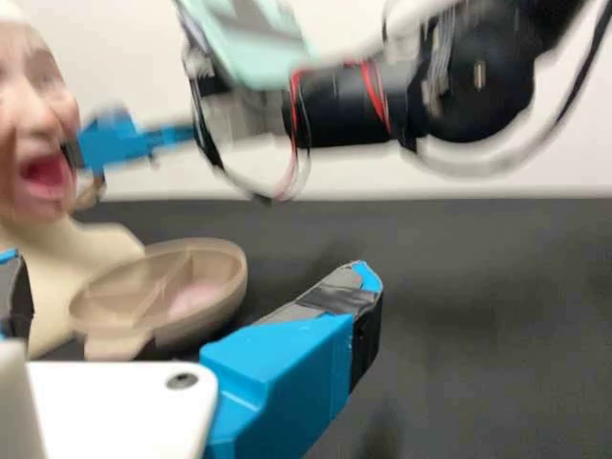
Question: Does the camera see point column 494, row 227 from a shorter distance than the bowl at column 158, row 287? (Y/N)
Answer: N

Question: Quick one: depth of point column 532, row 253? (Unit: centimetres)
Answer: 46.0 cm

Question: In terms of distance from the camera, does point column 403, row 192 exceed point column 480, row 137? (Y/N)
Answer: Y

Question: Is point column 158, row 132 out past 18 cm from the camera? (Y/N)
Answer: Y

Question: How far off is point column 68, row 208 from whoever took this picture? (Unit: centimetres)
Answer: 40.8 cm

